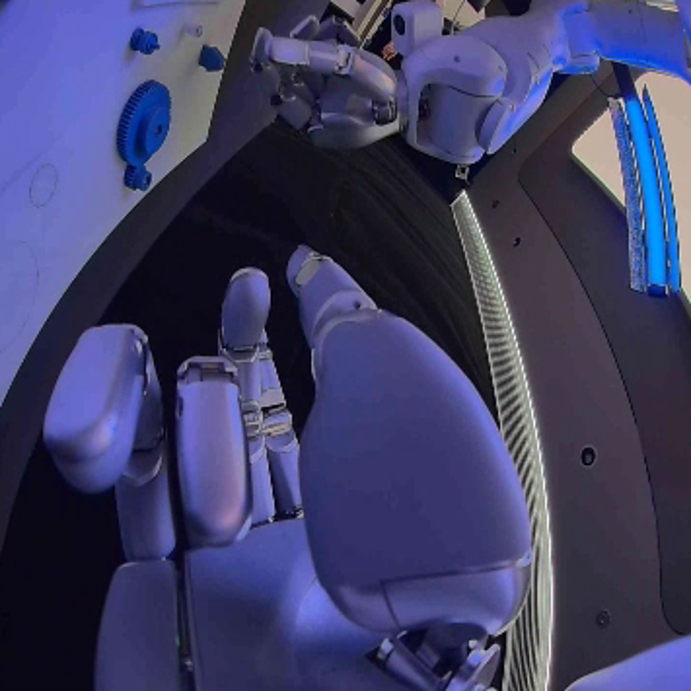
camera-nearest of the gear at (143, 119) and the spot at pixel (209, 143): The gear at (143, 119).
the spot at pixel (162, 96) observed depth: 14.0 cm.
the spot at pixel (111, 170) z distance from camera: 13.7 cm.
camera range to the spot at pixel (211, 82): 21.1 cm.
foreground pick, the spot at pixel (94, 246) vs the spot at pixel (195, 92): The spot at pixel (94, 246).
sensor-to-spot at pixel (201, 94) distance: 20.8 cm.
